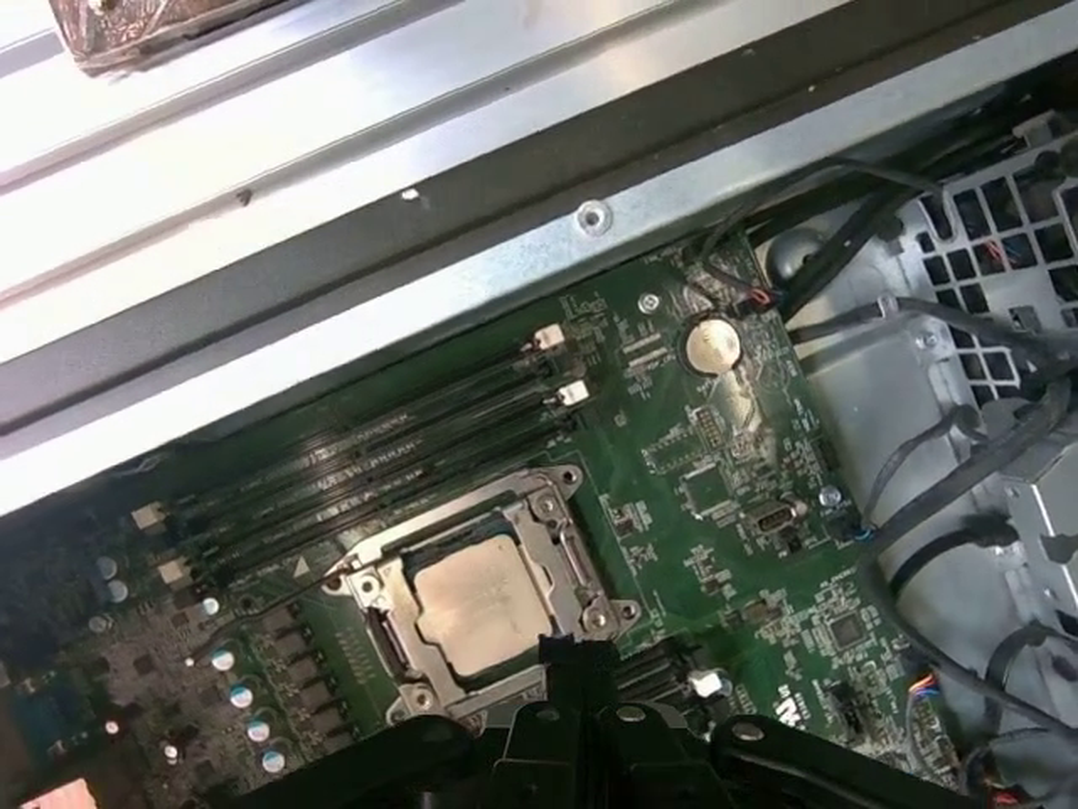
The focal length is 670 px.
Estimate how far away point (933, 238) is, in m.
0.246
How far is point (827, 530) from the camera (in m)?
0.256
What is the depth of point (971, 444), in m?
0.272
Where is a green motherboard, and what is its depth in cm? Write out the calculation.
Pixel: (196, 639)
Edges: (16, 548), (849, 502)
Apparent size = √((849 - 16)² + (548 - 502)²) = 834 px
Physical size ≈ 30.9 cm
Depth = focal length · physical size / apparent size = 670 · 30.9 / 834 = 24.8 cm
